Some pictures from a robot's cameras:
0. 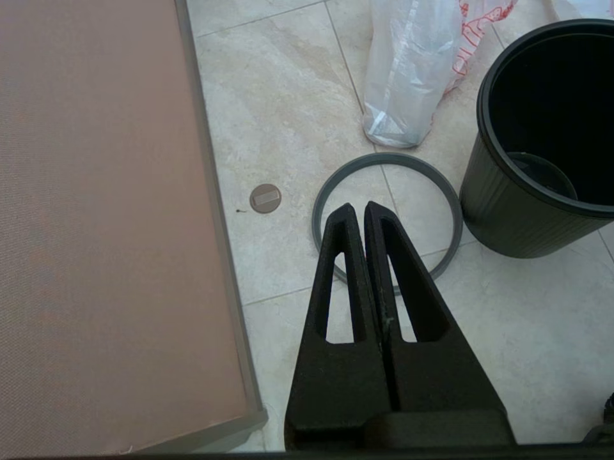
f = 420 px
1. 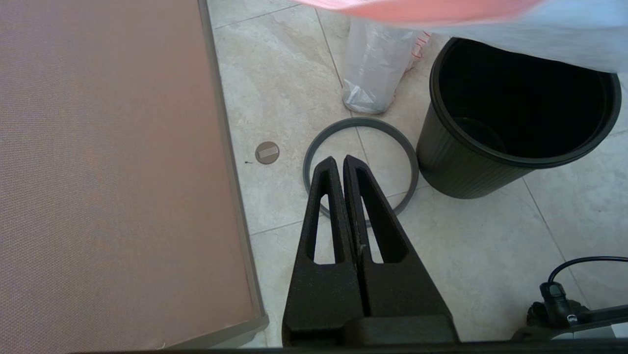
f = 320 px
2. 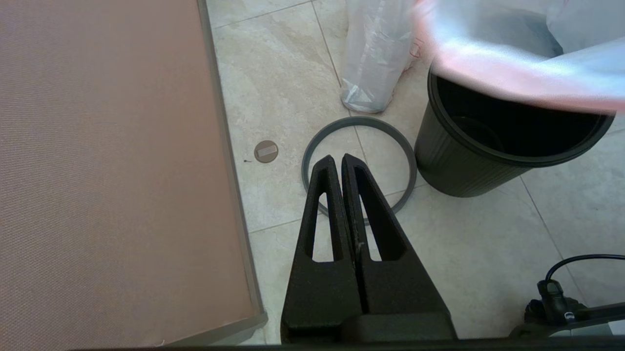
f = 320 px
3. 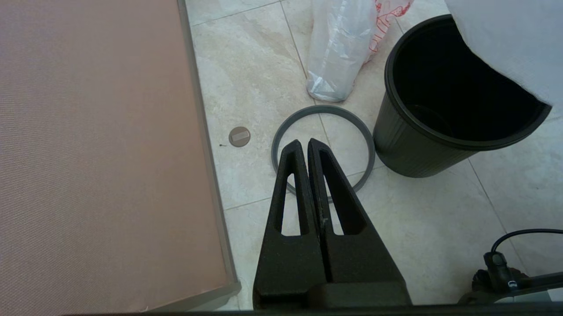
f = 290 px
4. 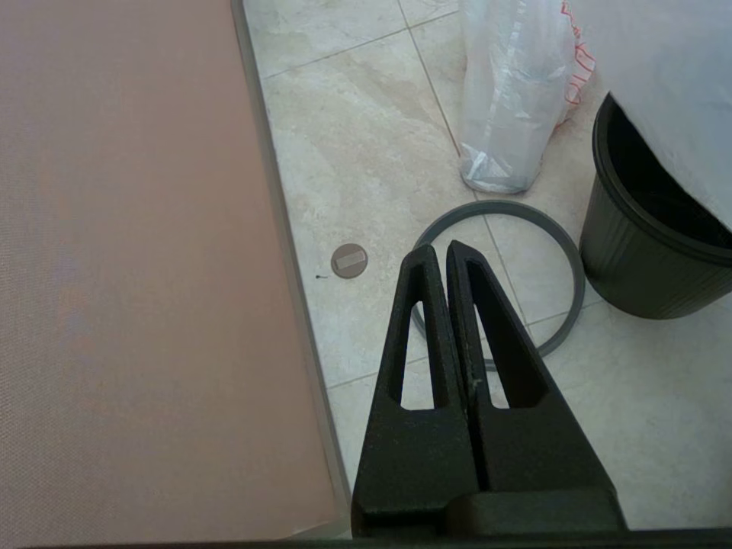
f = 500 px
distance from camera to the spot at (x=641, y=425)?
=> I'd estimate 64.8 cm.
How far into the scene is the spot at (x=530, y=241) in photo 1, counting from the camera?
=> 69.9 cm, roughly.
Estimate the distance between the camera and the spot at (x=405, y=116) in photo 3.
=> The spot at (x=405, y=116) in photo 3 sits about 48.7 cm away.
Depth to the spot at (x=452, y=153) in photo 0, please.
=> About 81.7 cm from the camera.
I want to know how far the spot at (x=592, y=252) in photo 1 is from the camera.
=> 68.3 cm from the camera.
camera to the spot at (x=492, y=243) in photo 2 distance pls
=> Depth: 70.0 cm.
